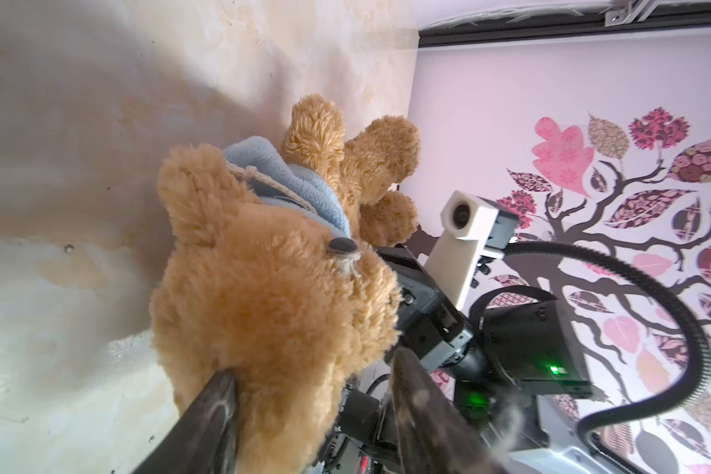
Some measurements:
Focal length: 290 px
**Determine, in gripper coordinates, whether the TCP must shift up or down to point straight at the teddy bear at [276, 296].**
Move the gripper up.

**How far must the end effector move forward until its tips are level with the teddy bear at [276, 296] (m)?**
It's 0.008 m.

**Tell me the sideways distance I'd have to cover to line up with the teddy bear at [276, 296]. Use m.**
Looks like 0.012 m left.

